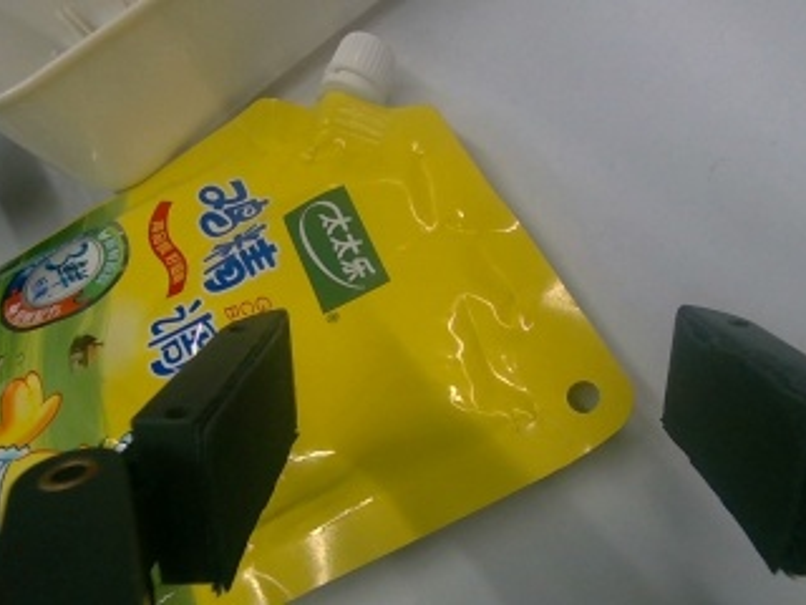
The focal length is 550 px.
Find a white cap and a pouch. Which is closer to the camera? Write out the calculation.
White cap: at (351, 56), depth ~ 16.5 cm
Pouch: at (406, 253), depth ~ 13.8 cm
Compare the depths: 13.8 < 16.5
Closer to the camera: pouch
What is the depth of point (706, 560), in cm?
10.2
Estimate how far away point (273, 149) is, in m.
0.168
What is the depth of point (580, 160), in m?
0.152
